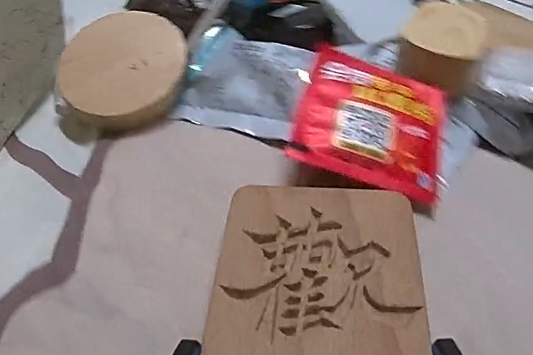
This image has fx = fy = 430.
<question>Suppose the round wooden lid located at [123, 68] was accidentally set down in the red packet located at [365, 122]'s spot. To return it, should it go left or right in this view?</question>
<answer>left</answer>
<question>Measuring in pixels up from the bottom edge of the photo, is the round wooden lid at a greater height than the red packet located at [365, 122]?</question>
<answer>yes</answer>
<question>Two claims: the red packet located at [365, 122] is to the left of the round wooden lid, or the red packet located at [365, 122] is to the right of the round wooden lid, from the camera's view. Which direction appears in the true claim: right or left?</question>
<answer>right</answer>
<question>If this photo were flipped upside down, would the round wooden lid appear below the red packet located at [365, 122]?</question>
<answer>yes</answer>
